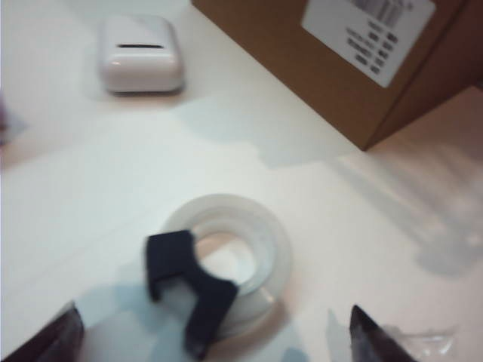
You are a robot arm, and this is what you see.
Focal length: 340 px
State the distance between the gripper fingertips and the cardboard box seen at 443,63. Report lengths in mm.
151 mm.
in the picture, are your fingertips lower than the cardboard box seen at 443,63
Yes.
